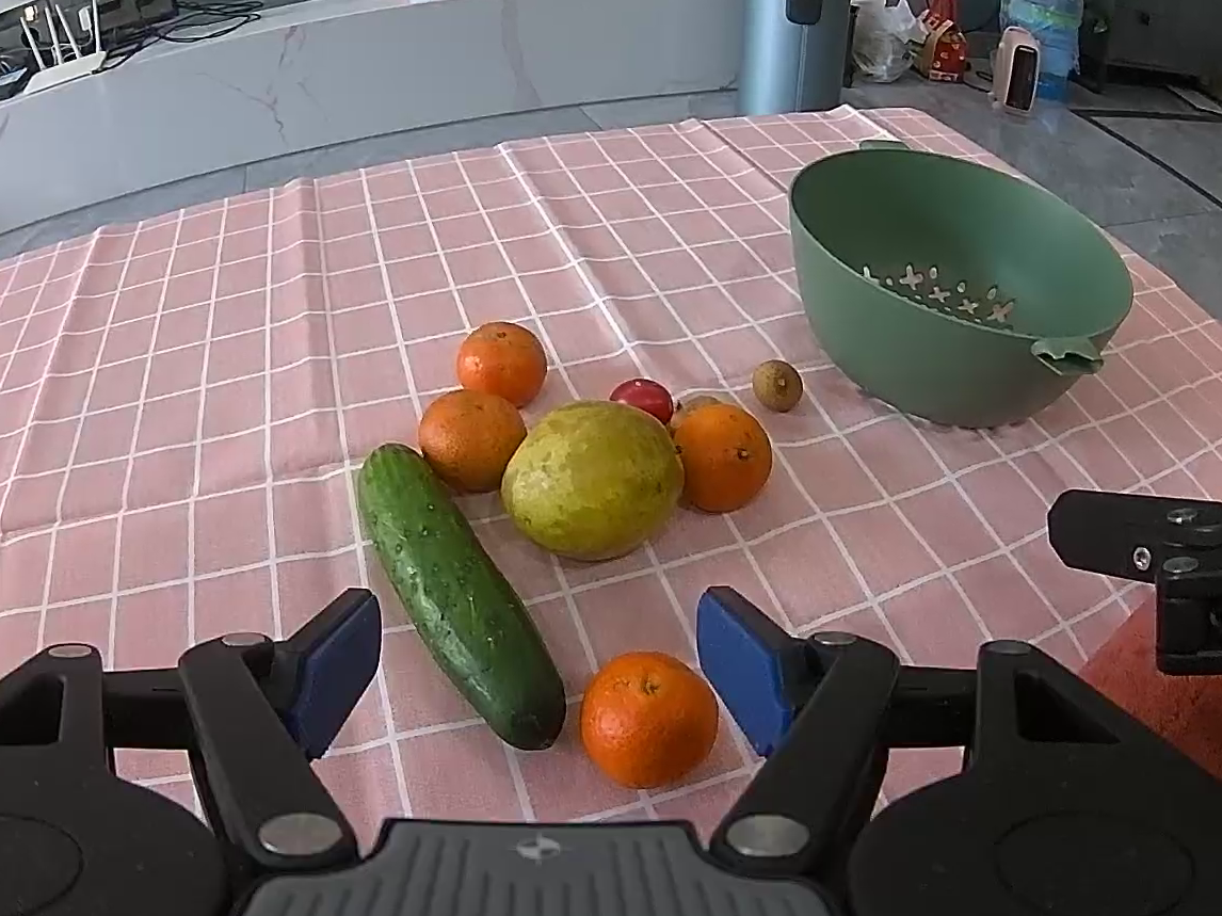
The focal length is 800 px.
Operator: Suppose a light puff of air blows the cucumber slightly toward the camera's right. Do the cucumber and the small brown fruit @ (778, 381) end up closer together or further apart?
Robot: closer together
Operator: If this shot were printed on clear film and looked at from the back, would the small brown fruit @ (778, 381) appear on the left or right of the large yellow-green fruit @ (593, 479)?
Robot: left
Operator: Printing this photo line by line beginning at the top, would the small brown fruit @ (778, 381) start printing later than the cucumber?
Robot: no
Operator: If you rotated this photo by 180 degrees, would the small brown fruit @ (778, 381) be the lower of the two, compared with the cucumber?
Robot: yes
